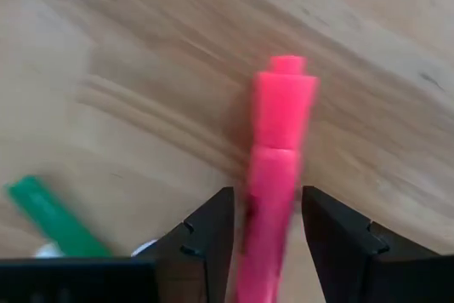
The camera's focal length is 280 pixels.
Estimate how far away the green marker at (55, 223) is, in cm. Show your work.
True span ≈ 1.2 cm
Opposite edges: (45, 235), (68, 211)
Apparent span = √((68 − 45)² + (235 − 211)²) = 33 px
Depth = focal length × true span ÷ apparent span = 280 × 1.2 ÷ 33 = 10.2 cm
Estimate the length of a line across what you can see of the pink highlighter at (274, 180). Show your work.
True span ≈ 1.8 cm
Opposite edges: (248, 175), (296, 184)
Apparent span = √((296 − 248)² + (184 − 175)²) = 49 px
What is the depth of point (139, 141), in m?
0.10
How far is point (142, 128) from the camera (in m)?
0.10
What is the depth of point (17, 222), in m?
0.11
